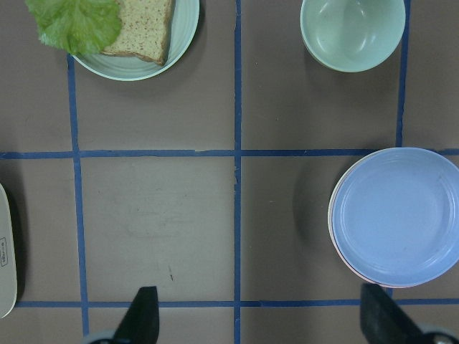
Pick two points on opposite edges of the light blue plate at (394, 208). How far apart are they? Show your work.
Physical size ≈ 20.2 cm
Opposite edges: (393, 148), (393, 287)
Size in pixels = 287 - 148 = 139 px
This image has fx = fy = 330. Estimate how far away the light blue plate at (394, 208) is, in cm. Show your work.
Distance from the camera = focal length · physical size / size in pixels = 330 · 20.2 / 139 = 48.0 cm
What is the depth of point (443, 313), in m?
0.535
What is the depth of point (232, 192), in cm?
50.6
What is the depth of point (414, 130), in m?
0.499
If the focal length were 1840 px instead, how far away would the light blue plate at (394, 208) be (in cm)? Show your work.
Distance from the camera = focal length · physical size / size in pixels = 1840 · 20.2 / 139 = 267.4 cm
